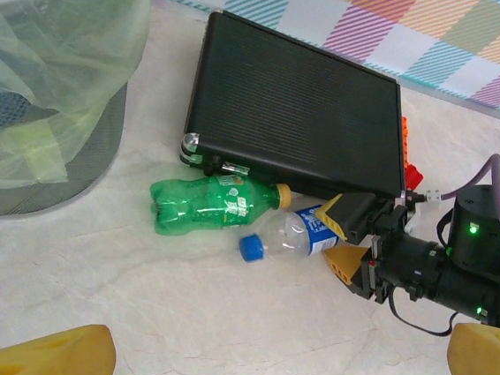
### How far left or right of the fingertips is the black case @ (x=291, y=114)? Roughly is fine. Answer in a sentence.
Relative to the jaws, the side-to-side position of the black case @ (x=291, y=114) is 2 cm to the right.

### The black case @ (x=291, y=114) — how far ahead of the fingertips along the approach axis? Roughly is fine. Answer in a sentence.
The approach-axis offset between the TCP and the black case @ (x=291, y=114) is 37 cm.

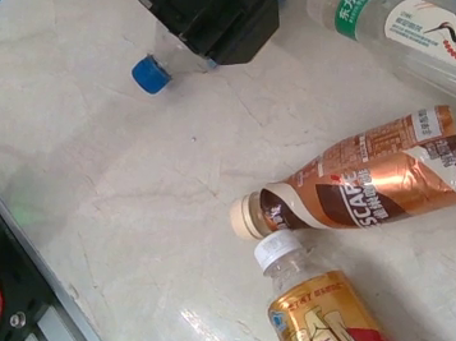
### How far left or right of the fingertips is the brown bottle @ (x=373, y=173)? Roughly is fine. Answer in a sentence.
Relative to the jaws, the side-to-side position of the brown bottle @ (x=373, y=173) is 9 cm to the right.

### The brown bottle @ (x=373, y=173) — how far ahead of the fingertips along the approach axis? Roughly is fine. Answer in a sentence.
The approach-axis offset between the TCP and the brown bottle @ (x=373, y=173) is 18 cm.

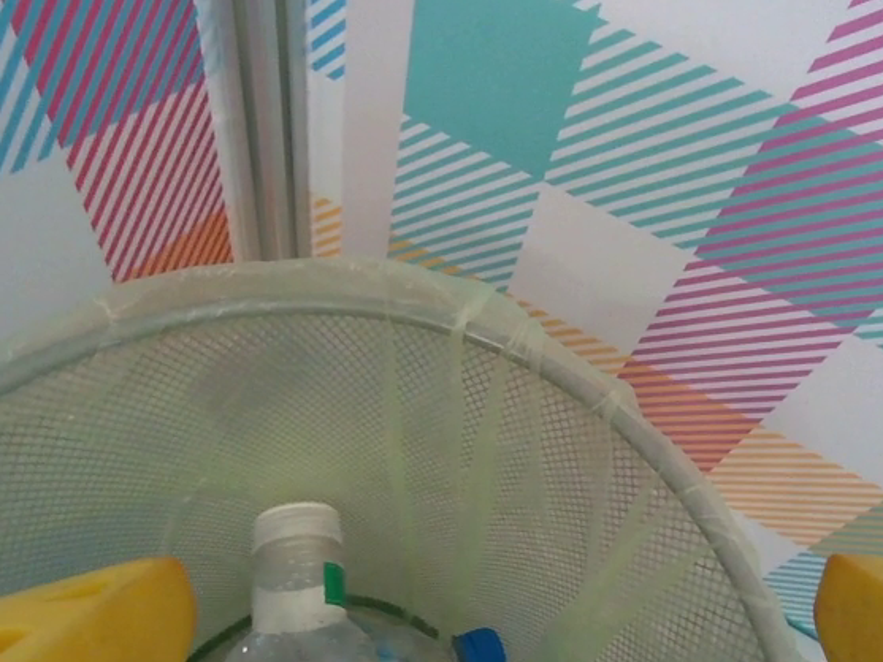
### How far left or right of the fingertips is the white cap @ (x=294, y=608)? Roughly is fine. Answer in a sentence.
Relative to the jaws, the side-to-side position of the white cap @ (x=294, y=608) is 8 cm to the left.

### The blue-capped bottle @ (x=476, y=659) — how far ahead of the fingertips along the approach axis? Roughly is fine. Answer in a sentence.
The approach-axis offset between the TCP and the blue-capped bottle @ (x=476, y=659) is 16 cm.

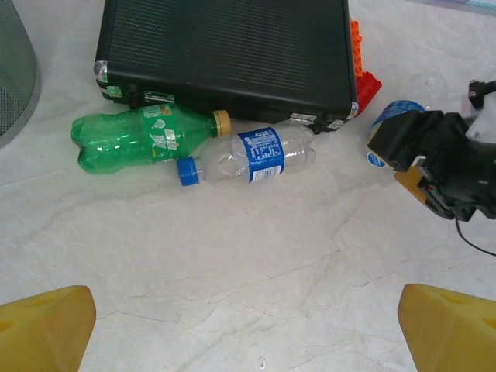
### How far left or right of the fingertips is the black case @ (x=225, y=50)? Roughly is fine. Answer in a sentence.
Relative to the jaws, the side-to-side position of the black case @ (x=225, y=50) is 2 cm to the left.

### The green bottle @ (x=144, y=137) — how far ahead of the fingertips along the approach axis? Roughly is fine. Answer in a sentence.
The approach-axis offset between the TCP and the green bottle @ (x=144, y=137) is 22 cm.

